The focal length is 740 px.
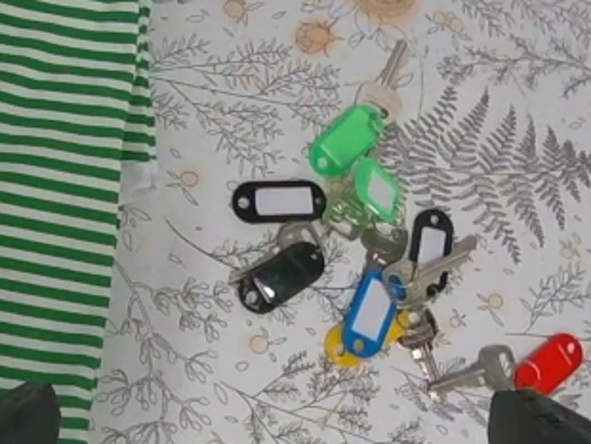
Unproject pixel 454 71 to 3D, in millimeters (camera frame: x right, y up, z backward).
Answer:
(90, 84, -432)

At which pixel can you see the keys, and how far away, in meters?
[374, 315], 0.376 meters

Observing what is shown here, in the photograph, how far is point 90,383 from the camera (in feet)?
1.067

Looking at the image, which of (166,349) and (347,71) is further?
(347,71)

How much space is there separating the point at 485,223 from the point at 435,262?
41 mm

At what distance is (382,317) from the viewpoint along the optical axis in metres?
0.377

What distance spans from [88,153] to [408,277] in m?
0.170

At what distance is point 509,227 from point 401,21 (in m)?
0.130

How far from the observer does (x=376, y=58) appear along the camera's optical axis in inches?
16.54

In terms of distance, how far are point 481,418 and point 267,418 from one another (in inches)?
4.57

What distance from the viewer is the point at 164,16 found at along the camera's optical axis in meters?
0.393

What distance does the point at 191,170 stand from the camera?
0.376m

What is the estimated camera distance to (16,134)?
0.343 metres

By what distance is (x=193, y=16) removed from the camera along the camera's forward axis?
1.303 feet

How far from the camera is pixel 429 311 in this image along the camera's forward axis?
0.390m

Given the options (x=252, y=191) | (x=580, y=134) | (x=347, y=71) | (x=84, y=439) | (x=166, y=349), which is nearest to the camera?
(x=84, y=439)

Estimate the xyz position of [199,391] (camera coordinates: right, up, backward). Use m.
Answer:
(-0.046, -0.081, -0.349)

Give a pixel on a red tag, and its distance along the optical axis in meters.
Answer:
[548,363], 0.397 meters

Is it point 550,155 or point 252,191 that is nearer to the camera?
point 252,191
